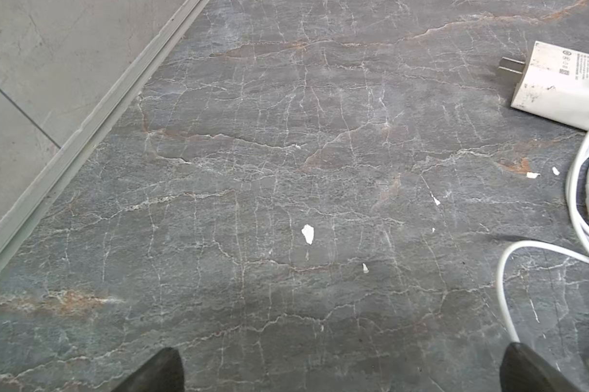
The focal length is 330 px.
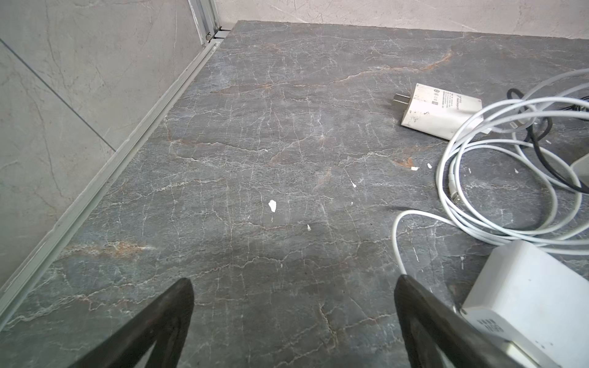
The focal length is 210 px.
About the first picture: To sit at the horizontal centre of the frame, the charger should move left.
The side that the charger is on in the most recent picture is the right.
